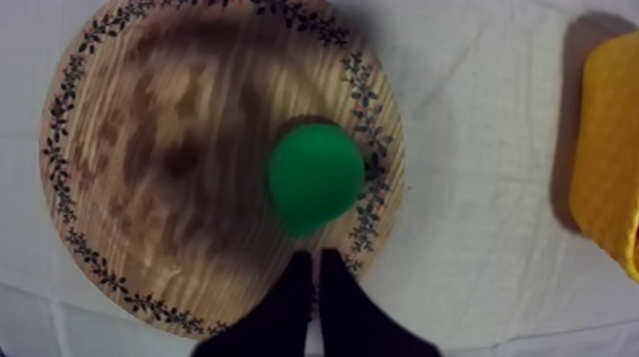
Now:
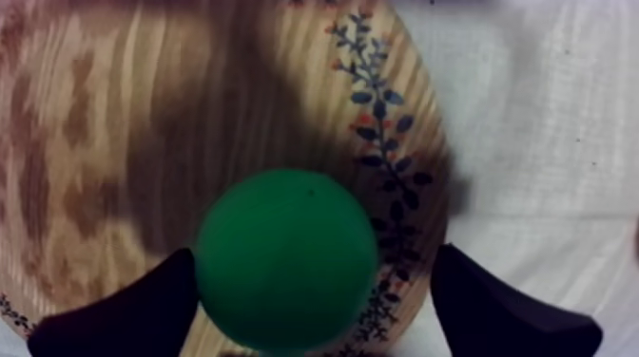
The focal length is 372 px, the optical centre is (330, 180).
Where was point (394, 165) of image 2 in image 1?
[373, 131]
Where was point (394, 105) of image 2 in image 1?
[372, 99]
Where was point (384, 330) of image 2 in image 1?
[370, 243]
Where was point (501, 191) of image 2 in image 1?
[437, 154]
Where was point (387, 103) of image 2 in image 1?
[369, 98]
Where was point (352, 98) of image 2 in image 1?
[351, 95]
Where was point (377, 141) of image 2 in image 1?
[363, 118]
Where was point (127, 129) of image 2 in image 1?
[223, 108]
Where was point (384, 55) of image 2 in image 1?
[368, 73]
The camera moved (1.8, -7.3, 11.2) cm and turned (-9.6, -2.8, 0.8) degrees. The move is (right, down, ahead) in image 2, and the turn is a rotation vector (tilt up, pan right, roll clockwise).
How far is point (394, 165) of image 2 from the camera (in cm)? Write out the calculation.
Same point in image 1: (373, 131)
Lens distortion: small
With the camera's turn undone = (373, 131) rotated by (9.6, 2.8, -0.8) degrees = (392, 64)
Disparity in y = 64 - 165 = -101 px
Pixels from centre = 64 - 180 = -116 px
Depth = (focal length * move down - pixels from centre * move ahead) / disparity = (372 * (-7.3) - (-116) * 11.2) / (-101) = (-2715.6 - (-1299.2)) / (-101) = -1416.4 / (-101) = 14.0 cm
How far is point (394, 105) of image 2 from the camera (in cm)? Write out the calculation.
Same point in image 1: (372, 99)
Lens distortion: small
With the camera's turn undone = (372, 99) rotated by (9.6, 2.8, -0.8) degrees = (392, 29)
Disparity in y = 29 - 105 = -76 px
Pixels from centre = 29 - 180 = -151 px
Depth = (focal length * move down - pixels from centre * move ahead) / disparity = (372 * (-7.3) - (-151) * 11.2) / (-76) = (-2715.6 - (-1691.2)) / (-76) = -1024.4 / (-76) = 13.5 cm
